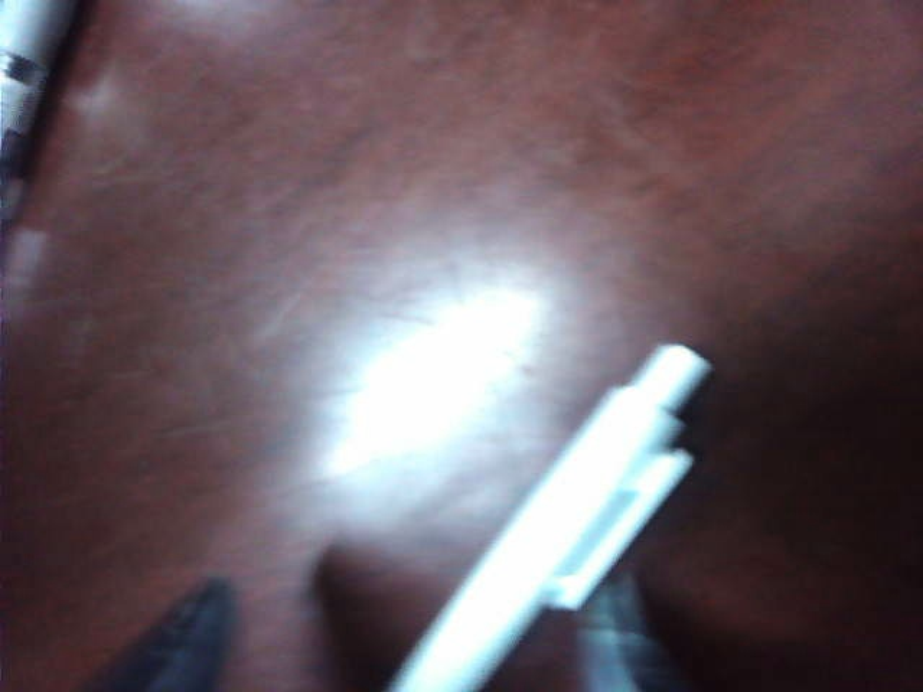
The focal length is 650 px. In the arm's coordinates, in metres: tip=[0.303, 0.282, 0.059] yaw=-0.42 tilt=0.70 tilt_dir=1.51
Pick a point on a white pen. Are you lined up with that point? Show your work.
White pen: pixel (33, 25)
Going straight down, the gripper lands at: (431, 582)
Gap right in the picture ≈ -0.083 m
Gap up in the picture ≈ 0.102 m
Picture right, in the arm's axes = (cos(yaw), sin(yaw)) = (cos(-0.42), sin(-0.42)) = (0.913, -0.408)
Picture up, in the arm's axes = (-sin(yaw), cos(yaw)) = (0.408, 0.913)
Move = gap right × picture right + gap up × picture up = -0.083 × (0.913, -0.408) + 0.102 × (0.408, 0.913) = (-0.034, 0.127) m
Target = tip + move = (0.303, 0.282) + (-0.034, 0.127) = (0.269, 0.409) m
Length of the move = √((-0.034)² + 0.127²) = 0.131 m
Lined up (within 0.02 m)? 0.131 ≥ 0.02, so no
